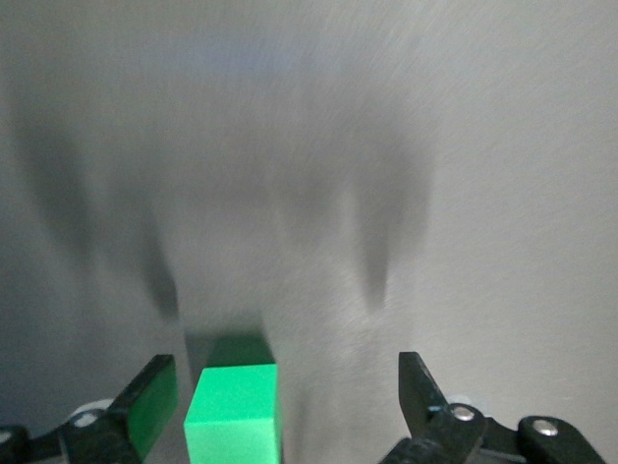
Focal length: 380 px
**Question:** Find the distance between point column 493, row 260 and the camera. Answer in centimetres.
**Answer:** 16.1 cm.

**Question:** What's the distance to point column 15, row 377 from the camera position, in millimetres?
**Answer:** 176 mm.

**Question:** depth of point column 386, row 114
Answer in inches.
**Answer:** 5.6 in.

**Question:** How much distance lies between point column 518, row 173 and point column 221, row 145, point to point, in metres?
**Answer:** 0.117 m.

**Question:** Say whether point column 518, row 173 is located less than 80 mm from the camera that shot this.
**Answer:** No.

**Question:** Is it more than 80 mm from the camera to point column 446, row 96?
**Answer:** Yes.

